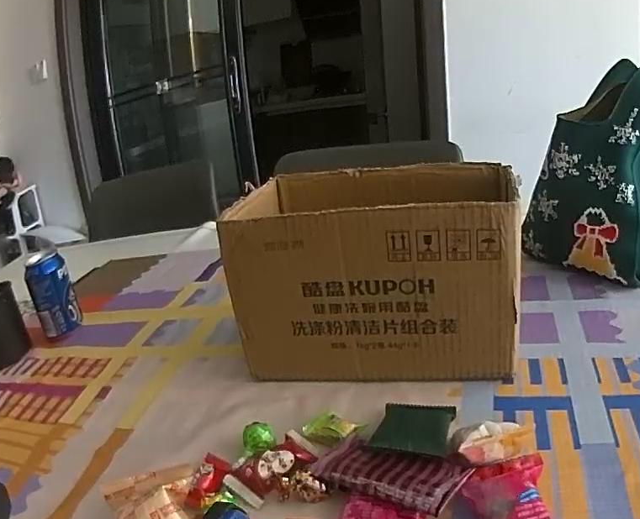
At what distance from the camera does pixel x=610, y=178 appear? About 0.479 m.
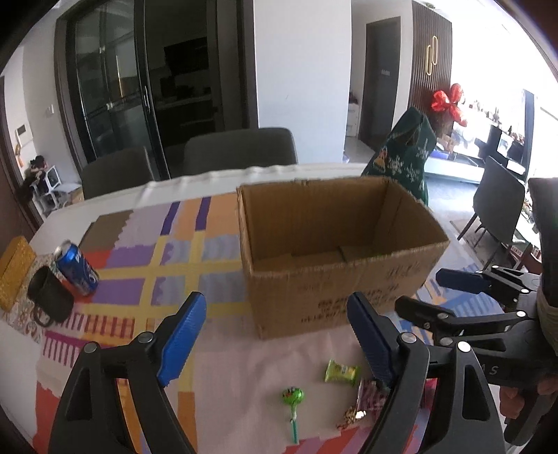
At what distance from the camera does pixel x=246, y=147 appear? About 0.642 m.
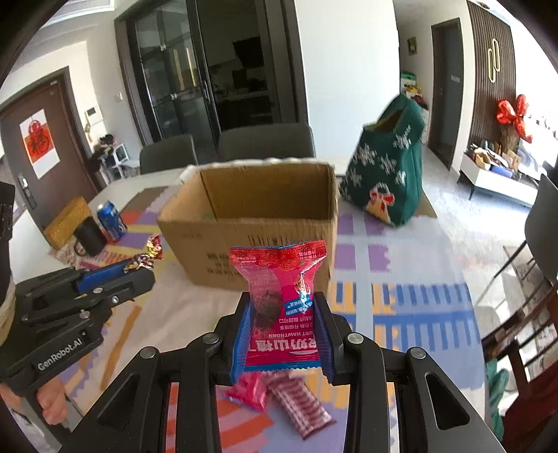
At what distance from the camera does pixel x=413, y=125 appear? About 0.294 m.
